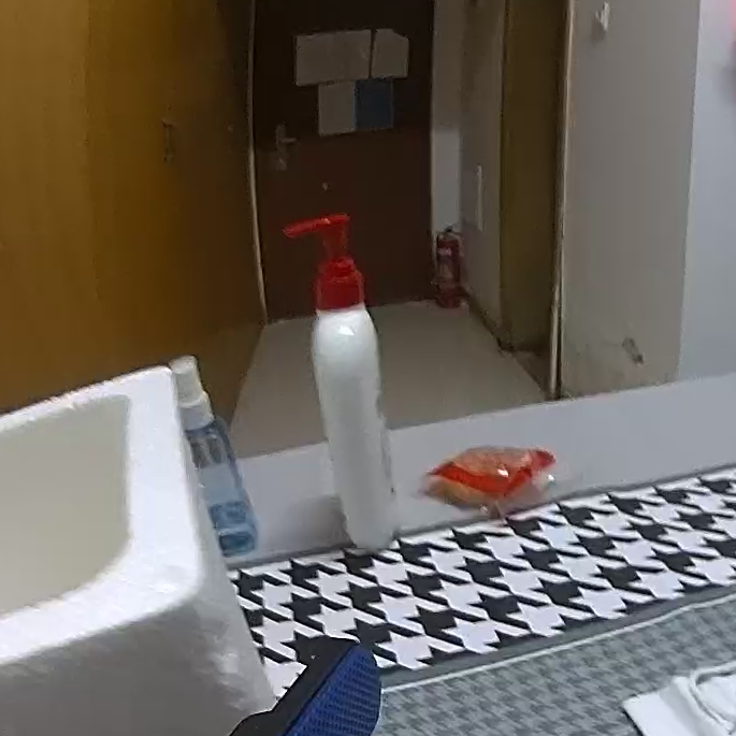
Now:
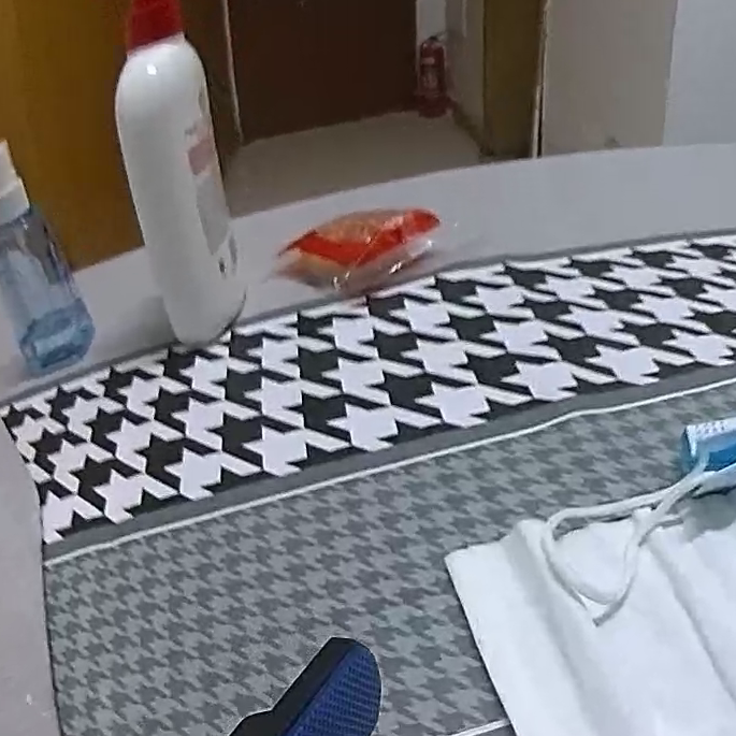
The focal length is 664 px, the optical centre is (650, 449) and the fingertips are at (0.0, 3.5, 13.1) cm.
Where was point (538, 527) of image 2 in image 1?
[685, 680]
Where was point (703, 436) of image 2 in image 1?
out of view
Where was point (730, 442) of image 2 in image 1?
out of view
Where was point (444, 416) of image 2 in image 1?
[595, 611]
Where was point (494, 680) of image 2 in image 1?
out of view
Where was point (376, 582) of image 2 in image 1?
[576, 721]
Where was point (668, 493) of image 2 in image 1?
out of view
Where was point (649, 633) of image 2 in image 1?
out of view
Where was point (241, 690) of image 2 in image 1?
out of view
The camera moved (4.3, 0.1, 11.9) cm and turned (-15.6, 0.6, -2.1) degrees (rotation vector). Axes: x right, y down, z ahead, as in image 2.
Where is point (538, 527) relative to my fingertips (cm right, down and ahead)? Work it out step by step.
Match in image 1: (685, 680)
Lens distortion: small
Without the rotation = (685, 680) rotated by (15.6, -0.6, 2.1) degrees = (671, 491)
Shift in x = 671 - 538 = 133 px
Pixels from centre = 671 - 650 = 21 px
Depth = (focal length * move right - pixels from centre * move ahead) / shift = (664 * 4.3 - 21 * 11.9) / 133 = (2855.2 - 249.9) / 133 = 2605.3 / 133 = 19.6 cm
Right of the camera = (x - centre x) * depth / focal length = (538 - 650) * 19.6 / 664 = -3.3 cm
Down from the camera = (y - centre y) * depth / focal length = (527 - 449) * 19.6 / 664 = 2.3 cm
From the fingertips = (right, down, depth) - fingertips = (-3.3, 2.3, 19.6) - (0.0, 3.5, 13.1) = (-3.3, -1.2, 6.5) cm
Between the fingers? no
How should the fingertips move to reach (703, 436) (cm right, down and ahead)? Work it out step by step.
Match in image 1: out of view, so can't triangulate
Depth ~ 20.9 cm
Right of the camera = (x - centre x) * depth / focal length = (703 - 650) * 20.9 / 664 = 1.7 cm
Down from the camera = (y - centre y) * depth / focal length = (436 - 449) * 20.9 / 664 = -0.4 cm
From the fingertips = (right, down, depth) - fingertips = (1.7, -0.4, 20.9) - (0.0, 3.5, 13.1) = (1.7, -3.9, 7.8) cm
Between the fingers? no
